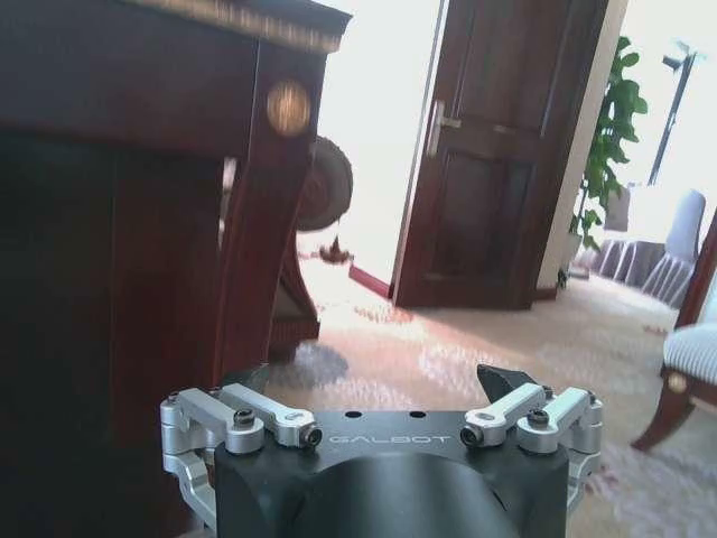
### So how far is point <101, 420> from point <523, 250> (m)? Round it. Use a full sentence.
The real-world distance between point <101, 420> and point <523, 250> is approximately 2.1 meters.

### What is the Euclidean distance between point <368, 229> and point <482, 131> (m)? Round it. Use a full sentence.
Measured point to point, point <368, 229> and point <482, 131> are 0.8 meters apart.

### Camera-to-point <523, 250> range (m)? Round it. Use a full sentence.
The depth of point <523, 250> is 2.3 meters.

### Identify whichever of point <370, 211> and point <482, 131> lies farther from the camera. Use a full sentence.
From the camera's viewpoint, the farther of point <370, 211> and point <482, 131> is point <370, 211>.

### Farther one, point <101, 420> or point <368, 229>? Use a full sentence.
Of point <101, 420> and point <368, 229>, the one sitting further away is point <368, 229>.

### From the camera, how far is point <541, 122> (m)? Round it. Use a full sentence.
Measured from the camera, point <541, 122> is 2.2 meters away.

